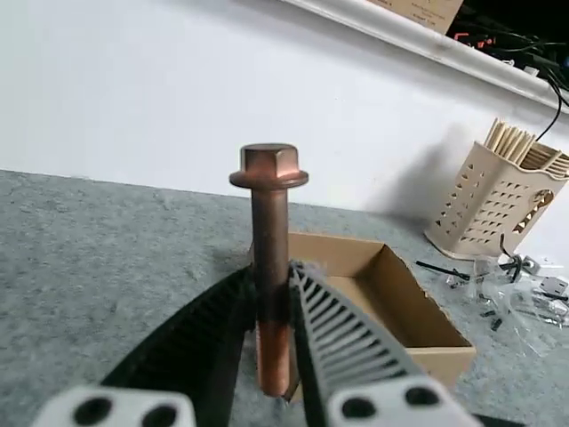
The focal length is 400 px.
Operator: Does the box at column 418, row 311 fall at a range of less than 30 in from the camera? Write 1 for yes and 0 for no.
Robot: 1
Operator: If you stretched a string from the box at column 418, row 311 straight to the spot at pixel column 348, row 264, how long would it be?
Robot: 3.5 in
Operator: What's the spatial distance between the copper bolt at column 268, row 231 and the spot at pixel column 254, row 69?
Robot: 15.7 in
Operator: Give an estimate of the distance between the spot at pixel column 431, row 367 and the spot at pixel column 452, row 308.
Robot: 7.2 in
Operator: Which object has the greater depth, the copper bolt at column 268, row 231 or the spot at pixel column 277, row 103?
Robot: The spot at pixel column 277, row 103
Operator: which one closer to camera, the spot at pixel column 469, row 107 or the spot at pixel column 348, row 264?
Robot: The spot at pixel column 348, row 264
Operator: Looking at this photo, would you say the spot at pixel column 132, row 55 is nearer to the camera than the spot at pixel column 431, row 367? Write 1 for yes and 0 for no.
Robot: 0
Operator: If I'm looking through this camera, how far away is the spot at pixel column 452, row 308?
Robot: 18.6 in
